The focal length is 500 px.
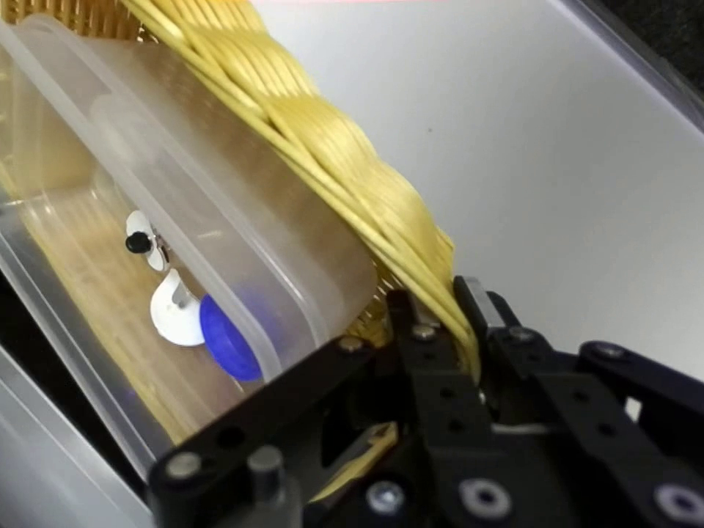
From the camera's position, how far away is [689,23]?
1090 millimetres

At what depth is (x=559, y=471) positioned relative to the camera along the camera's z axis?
8.7 cm

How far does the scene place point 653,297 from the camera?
37.9cm

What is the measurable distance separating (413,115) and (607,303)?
20.8 centimetres

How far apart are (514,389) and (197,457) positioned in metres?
0.071

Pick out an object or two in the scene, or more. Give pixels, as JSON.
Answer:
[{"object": "black knob", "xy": [138, 243]}, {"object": "clear plastic tub", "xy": [276, 227]}, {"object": "blue disc", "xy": [230, 342]}]

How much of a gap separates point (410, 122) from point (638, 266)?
0.199 meters

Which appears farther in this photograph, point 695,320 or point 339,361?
point 695,320

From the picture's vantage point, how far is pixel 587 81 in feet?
1.120

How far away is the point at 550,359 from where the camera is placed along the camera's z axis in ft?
0.406

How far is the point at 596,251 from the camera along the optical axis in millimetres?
383

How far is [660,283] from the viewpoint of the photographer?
373mm

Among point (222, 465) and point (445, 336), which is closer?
point (222, 465)

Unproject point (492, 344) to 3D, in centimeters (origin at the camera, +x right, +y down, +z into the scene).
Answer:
(3.6, 2.1, 13.2)

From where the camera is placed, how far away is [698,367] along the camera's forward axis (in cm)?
38.6

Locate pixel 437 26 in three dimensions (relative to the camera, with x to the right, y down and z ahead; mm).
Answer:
(61, -171, 365)

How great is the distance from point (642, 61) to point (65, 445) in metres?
0.419
